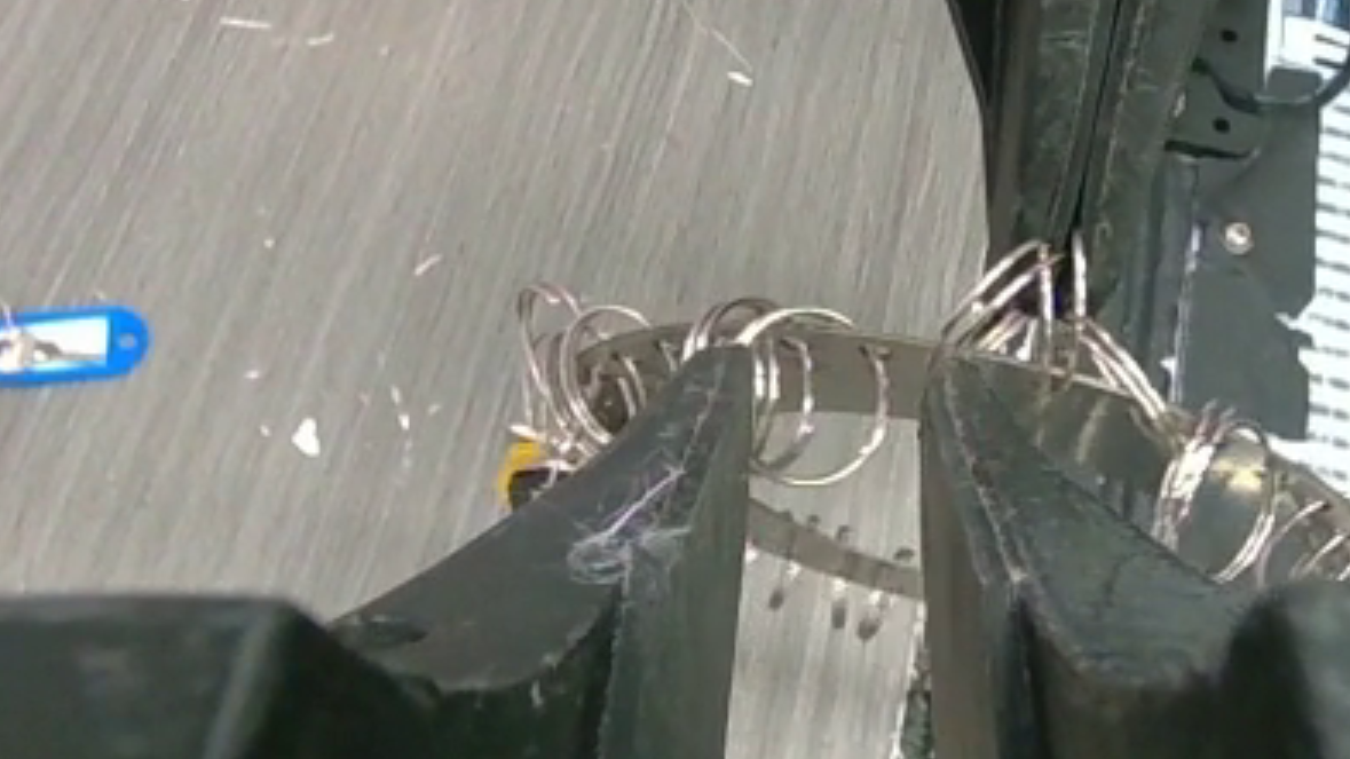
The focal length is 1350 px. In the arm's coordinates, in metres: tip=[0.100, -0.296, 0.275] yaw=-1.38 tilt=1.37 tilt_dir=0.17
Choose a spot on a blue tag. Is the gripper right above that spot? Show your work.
Blue tag: at (49, 345)
Going straight down, the gripper lands at: (748, 723)
Offset right in the image ≈ -0.215 m
Offset up in the image ≈ 0.102 m
Image right, in the arm's axes = (cos(yaw), sin(yaw)) = (cos(-1.38), sin(-1.38)) = (0.190, -0.982)
Image up, in the arm's axes = (-sin(yaw), cos(yaw)) = (0.982, 0.190)
Move = offset right · image right + offset up · image up = -0.215 · (0.190, -0.982) + 0.102 · (0.982, 0.190) = (0.059, 0.231) m
Goal = tip + move = (0.100, -0.296) + (0.059, 0.231) = (0.159, -0.065) m
Length of the move = √(0.059² + 0.231²) = 0.238 m
Lined up (within 0.02 m)? 0.238 ≥ 0.02, so no
